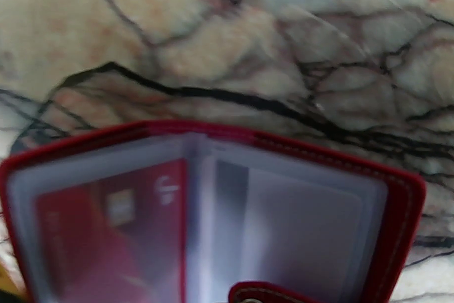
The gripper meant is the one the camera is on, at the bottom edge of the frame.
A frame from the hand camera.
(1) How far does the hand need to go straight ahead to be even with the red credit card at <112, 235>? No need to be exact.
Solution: Still 1 centimetre.
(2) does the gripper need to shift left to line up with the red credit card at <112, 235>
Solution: Yes.
